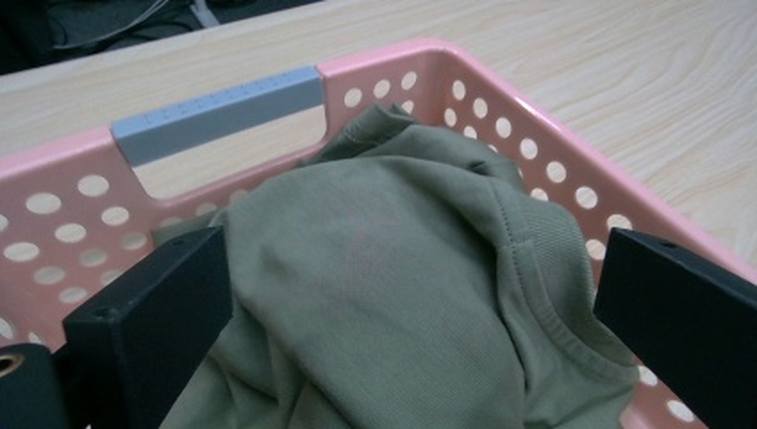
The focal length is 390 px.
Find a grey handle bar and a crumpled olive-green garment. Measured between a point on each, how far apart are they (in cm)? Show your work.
Grey handle bar: at (218, 111), depth ≈ 14.4 cm
Crumpled olive-green garment: at (393, 269), depth ≈ 13.4 cm
Difference in the image plane ≈ 8.6 cm
Depth difference = 14.4 - 13.4 = 1.0 cm
Straight-line distance = sqrt(difference in the image plane^2 + depth difference^2) = sqrt(8.6^2 + 1.0^2) = 8.7 cm
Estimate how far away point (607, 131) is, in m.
0.281
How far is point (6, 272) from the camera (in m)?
0.139
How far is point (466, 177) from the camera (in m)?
0.152
